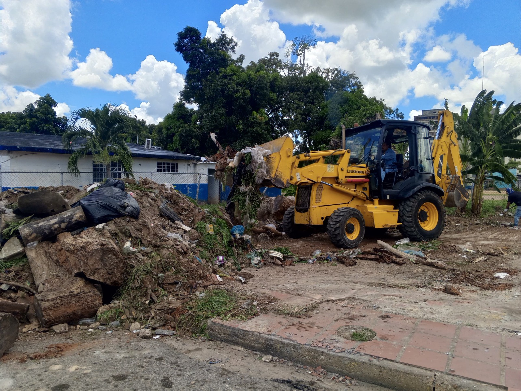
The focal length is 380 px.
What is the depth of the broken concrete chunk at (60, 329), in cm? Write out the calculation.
Endpoints: (50, 328), (67, 324)
True size ≈ 20.6 cm
Apparent size = √((67 - 50)² + (328 - 324)²) = 17 px
Distance from the camera = focal length × true size / apparent size = 380 × 20.6 / 17 = 460.5 cm
